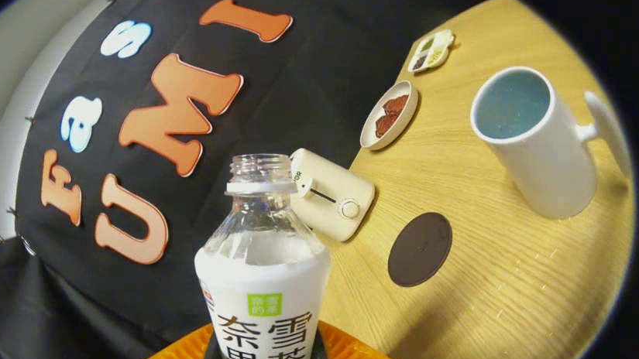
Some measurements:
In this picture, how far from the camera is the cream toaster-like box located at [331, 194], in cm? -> about 40.5 centimetres
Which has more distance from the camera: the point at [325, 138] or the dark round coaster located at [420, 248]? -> the point at [325, 138]
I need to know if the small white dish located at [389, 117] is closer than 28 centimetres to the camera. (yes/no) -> no
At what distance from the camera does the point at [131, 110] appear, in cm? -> about 59.2 centimetres
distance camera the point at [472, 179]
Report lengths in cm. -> about 25.1 centimetres
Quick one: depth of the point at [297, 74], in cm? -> about 65.8 centimetres
